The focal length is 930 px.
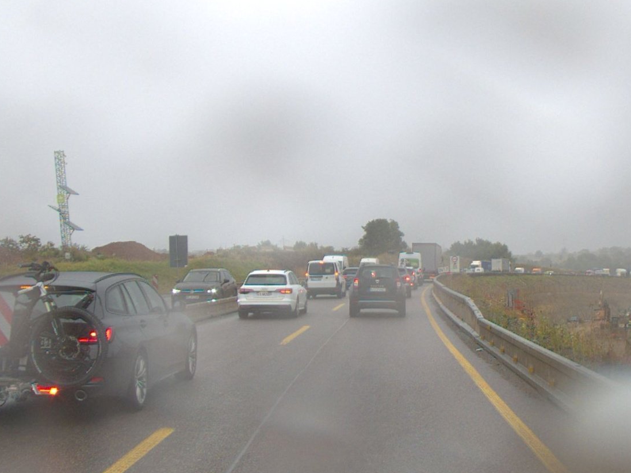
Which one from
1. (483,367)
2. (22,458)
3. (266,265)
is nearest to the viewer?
(22,458)

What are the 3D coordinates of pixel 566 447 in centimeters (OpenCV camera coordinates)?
(217, 174, 785)

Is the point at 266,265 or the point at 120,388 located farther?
the point at 266,265

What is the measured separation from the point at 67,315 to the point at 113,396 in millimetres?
826

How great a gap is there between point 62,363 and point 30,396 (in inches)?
23.8

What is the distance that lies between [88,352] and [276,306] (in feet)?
61.4

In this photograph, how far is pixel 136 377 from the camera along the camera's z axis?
884 cm

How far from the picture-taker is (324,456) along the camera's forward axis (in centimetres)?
775

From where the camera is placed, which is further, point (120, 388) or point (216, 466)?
point (120, 388)

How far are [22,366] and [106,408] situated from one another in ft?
2.76

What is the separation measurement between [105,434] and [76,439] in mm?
262

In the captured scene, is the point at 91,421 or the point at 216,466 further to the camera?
the point at 91,421

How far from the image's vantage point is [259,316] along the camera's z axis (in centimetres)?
2723

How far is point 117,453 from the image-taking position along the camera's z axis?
8462mm

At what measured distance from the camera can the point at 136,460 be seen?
26.2 feet

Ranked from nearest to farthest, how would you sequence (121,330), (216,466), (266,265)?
(216,466) < (121,330) < (266,265)

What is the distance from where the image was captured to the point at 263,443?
8.21 m

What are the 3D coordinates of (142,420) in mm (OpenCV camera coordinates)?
(-1614, 1641, 8787)

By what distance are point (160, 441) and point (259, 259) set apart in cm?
1880

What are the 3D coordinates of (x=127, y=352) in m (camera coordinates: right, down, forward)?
(-1.76, 1.04, 8.86)

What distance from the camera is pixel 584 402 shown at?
348 inches

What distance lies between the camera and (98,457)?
8.22 m

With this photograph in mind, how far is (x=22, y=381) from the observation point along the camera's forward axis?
323 inches
